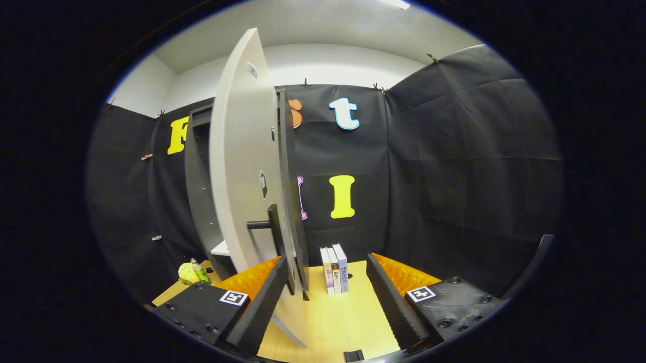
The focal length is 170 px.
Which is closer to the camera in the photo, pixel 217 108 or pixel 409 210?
pixel 217 108

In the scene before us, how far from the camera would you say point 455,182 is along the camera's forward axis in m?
0.537

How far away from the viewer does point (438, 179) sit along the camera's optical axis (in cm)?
62.2

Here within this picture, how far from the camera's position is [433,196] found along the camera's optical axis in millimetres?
653

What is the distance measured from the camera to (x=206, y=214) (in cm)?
52.3

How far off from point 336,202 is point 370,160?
327 mm

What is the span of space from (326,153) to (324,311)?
86.8 centimetres

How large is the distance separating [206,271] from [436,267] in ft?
4.258

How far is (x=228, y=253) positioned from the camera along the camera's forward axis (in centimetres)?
47.9

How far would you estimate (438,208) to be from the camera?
62.5 centimetres

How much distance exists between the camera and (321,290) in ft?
2.032

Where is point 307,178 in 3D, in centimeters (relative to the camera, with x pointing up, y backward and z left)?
(5.9, -86.4, 10.4)

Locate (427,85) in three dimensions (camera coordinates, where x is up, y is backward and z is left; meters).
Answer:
(0.586, -0.548, -0.502)

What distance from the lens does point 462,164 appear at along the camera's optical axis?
50.0cm

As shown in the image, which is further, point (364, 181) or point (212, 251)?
point (364, 181)

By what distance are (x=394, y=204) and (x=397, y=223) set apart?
129mm

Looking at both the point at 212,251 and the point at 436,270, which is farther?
the point at 436,270
